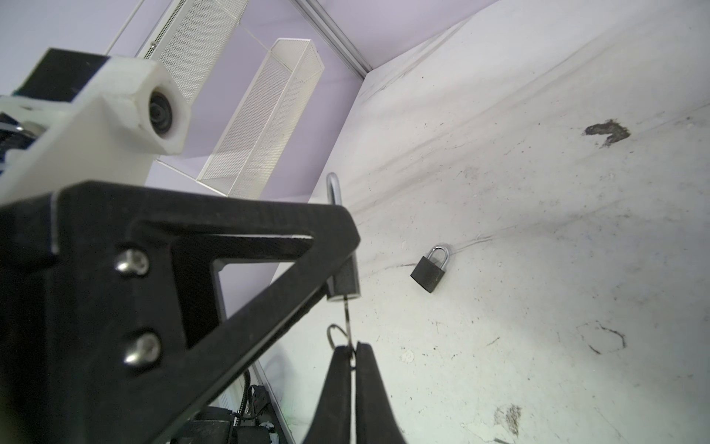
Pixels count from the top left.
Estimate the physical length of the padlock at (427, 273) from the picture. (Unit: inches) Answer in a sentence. Based on the photo, the length of the padlock at (427, 273) is estimated at 2.1 inches.
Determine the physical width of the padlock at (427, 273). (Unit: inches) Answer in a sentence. The width of the padlock at (427, 273) is 1.2 inches.
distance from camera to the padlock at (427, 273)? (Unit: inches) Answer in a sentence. From the viewpoint of this photo, the padlock at (427, 273) is 11.3 inches away.
